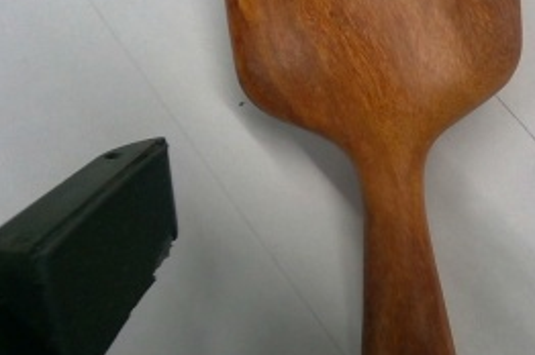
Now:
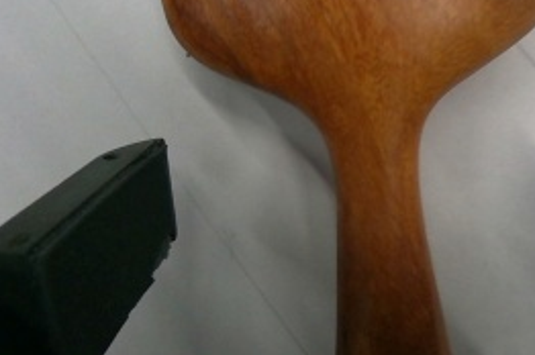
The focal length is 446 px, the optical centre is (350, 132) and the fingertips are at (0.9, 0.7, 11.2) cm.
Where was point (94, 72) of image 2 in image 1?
[165, 117]
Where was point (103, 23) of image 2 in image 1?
[174, 80]
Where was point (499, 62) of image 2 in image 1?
[482, 110]
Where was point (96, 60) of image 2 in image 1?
[167, 107]
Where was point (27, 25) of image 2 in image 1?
[113, 80]
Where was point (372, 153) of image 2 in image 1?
[390, 176]
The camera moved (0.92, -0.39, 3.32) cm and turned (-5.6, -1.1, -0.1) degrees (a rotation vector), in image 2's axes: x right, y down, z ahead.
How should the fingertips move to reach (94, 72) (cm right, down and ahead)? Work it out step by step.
Match in image 1: (165, 117)
Lens distortion: small
With the camera's turn undone = (165, 117) rotated by (5.6, 1.1, 0.1) degrees = (174, 73)
Parallax in x = 174 − 94 = 80 px
Pixels from centre = 174 − 350 = -176 px
Depth = (focal length × move right − pixels from centre × move ahead) ÷ parallax = (446 × 0.92 − (-176) × 3.32) ÷ 80 = (410.32 − (-584.32)) ÷ 80 = 994.64 ÷ 80 = 12.4 cm
Right of the camera = (x − centre x) × depth ÷ focal length = (94 − 350) × 12.4 ÷ 446 = -7.1 cm
Down from the camera = (y − centre y) × depth ÷ focal length = (72 − 132) × 12.4 ÷ 446 = -1.7 cm
From the fingertips = (right, down, depth) − fingertips = (-7.1, -1.7, 12.4) − (0.9, 0.7, 11.2) = (-8.0, -2.4, 1.2) cm
Would closing now pinch that exact spot? no
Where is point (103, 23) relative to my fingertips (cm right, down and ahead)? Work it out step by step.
Match in image 1: (174, 80)
Lens distortion: small
With the camera's turn undone = (174, 80) rotated by (5.6, 1.1, 0.1) degrees = (181, 35)
Parallax in x = 181 − 103 = 78 px
Pixels from centre = 181 − 350 = -169 px
Depth = (focal length × move right − pixels from centre × move ahead) ÷ parallax = (446 × 0.92 − (-169) × 3.32) ÷ 78 = (410.32 − (-561.08)) ÷ 78 = 971.4 ÷ 78 = 12.5 cm
Right of the camera = (x − centre x) × depth ÷ focal length = (103 − 350) × 12.5 ÷ 446 = -6.9 cm
Down from the camera = (y − centre y) × depth ÷ focal length = (23 − 132) × 12.5 ÷ 446 = -3.1 cm
From the fingertips = (right, down, depth) − fingertips = (-6.9, -3.1, 12.5) − (0.9, 0.7, 11.2) = (-7.8, -3.8, 1.3) cm
Would closing now pinch that exact spot? no
